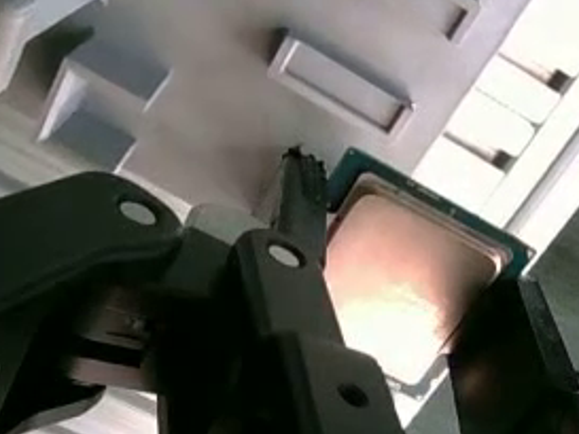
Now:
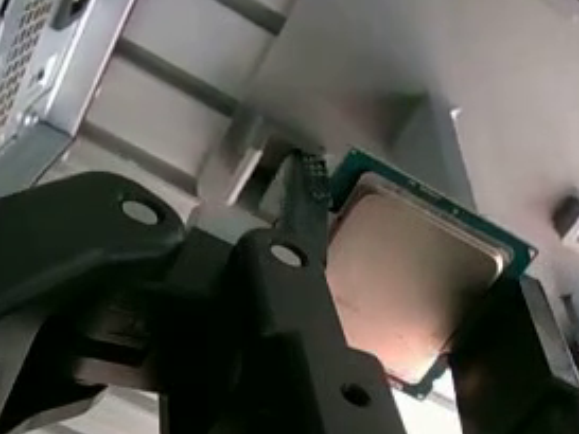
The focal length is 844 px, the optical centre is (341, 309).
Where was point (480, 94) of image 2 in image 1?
out of view
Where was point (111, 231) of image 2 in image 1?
on the gripper
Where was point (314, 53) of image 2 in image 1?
out of view
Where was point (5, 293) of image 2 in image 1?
on the gripper
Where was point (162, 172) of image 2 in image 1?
out of view
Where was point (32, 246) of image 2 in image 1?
on the gripper
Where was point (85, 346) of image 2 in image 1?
on the gripper
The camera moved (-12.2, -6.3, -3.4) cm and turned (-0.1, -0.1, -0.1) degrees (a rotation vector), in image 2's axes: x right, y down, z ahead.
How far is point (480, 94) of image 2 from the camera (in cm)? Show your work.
Same point in image 1: out of view, so can't triangulate
Depth ≈ 34.1 cm
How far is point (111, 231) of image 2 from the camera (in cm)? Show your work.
Same point in image 1: it moves with the camera, so can't triangulate
Depth ≈ 10.5 cm
